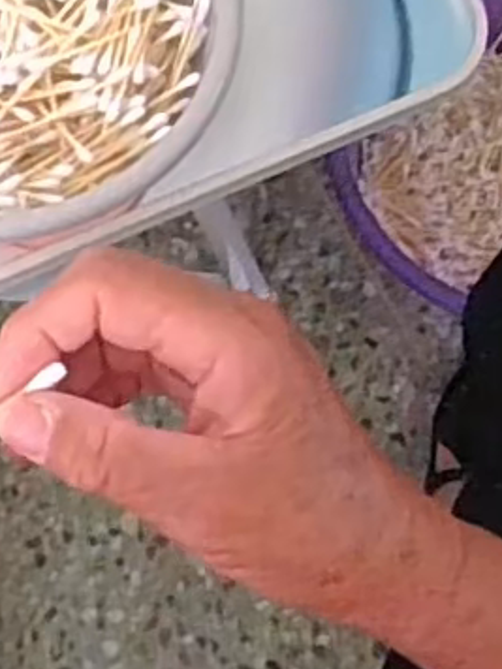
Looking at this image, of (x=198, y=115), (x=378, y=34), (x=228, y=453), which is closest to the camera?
(x=228, y=453)

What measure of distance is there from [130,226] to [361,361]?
53.7 centimetres

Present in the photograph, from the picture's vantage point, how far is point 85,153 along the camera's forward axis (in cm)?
42.1

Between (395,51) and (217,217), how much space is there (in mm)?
456

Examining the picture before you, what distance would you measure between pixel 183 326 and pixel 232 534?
0.167 ft

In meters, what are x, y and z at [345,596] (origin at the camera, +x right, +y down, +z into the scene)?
(0.023, 0.064, 0.269)

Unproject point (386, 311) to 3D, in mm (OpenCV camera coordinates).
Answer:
(124, -22, 973)

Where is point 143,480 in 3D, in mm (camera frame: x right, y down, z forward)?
(-26, 35, 258)

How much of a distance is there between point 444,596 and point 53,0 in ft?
0.983

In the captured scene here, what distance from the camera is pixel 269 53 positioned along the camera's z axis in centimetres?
48.2

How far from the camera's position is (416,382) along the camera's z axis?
0.952 m

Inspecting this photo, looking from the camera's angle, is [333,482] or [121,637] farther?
[121,637]

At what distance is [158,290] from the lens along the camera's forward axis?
260 mm

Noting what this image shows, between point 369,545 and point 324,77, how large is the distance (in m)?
0.273

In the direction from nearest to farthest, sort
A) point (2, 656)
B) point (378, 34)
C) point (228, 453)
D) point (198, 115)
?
point (228, 453)
point (198, 115)
point (378, 34)
point (2, 656)

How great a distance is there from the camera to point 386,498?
10.74 inches

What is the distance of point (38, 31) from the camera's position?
43.7 centimetres

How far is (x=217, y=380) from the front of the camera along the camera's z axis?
0.263 metres

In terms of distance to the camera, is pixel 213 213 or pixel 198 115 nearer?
pixel 198 115

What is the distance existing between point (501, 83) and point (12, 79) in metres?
0.665

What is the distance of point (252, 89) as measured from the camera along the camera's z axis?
477mm

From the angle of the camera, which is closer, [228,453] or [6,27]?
[228,453]

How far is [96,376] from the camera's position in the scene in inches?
12.08
